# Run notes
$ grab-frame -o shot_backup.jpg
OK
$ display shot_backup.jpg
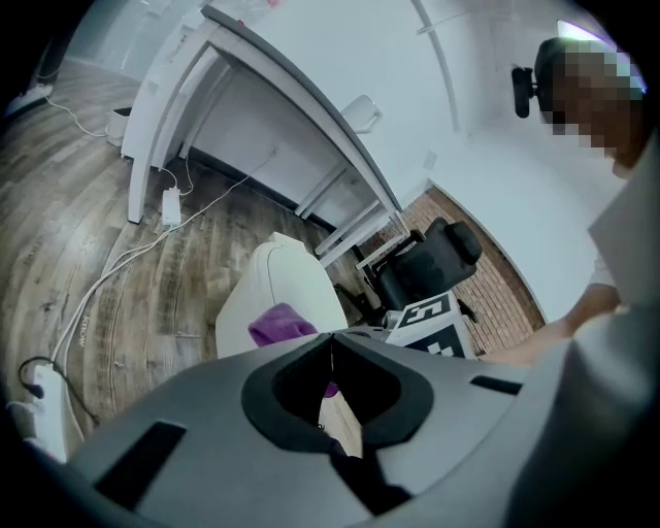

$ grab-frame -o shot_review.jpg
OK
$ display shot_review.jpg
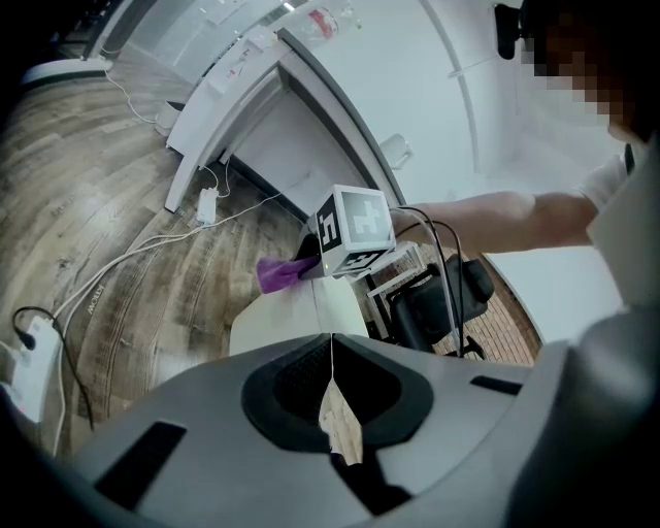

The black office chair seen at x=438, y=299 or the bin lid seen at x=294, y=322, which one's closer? the bin lid
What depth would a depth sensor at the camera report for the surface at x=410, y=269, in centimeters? 168 cm
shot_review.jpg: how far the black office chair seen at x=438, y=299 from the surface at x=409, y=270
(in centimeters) 71 cm
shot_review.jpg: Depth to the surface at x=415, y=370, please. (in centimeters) 5 cm
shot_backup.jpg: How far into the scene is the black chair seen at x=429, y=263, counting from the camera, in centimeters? 104 cm
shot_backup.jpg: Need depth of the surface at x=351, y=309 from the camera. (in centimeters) 121 cm
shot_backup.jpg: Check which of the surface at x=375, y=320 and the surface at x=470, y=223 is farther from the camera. the surface at x=470, y=223
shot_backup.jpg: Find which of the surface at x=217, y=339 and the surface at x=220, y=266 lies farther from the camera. the surface at x=220, y=266
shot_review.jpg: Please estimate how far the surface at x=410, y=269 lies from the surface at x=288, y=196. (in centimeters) 152 cm
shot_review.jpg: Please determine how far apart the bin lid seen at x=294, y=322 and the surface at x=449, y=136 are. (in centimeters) 203 cm
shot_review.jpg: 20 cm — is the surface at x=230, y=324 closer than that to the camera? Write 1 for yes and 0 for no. 0
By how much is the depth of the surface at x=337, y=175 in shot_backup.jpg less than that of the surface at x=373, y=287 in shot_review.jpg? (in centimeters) 75 cm
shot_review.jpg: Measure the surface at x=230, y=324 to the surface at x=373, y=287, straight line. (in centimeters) 191 cm
